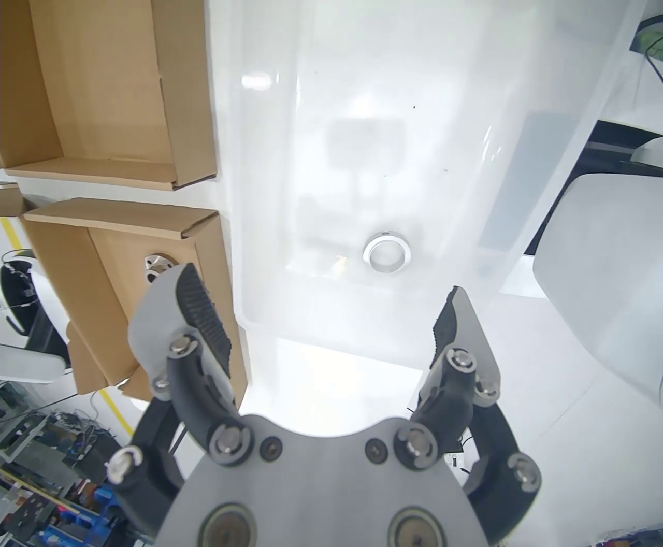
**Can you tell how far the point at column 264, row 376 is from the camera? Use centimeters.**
40.8cm

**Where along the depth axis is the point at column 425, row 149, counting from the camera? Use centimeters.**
21.5cm

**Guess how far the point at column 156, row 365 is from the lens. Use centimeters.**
8.0cm

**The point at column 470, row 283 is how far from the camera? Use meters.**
0.272m

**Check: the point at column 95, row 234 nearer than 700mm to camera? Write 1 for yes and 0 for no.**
1

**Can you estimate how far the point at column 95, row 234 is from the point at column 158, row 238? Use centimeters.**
10.4cm

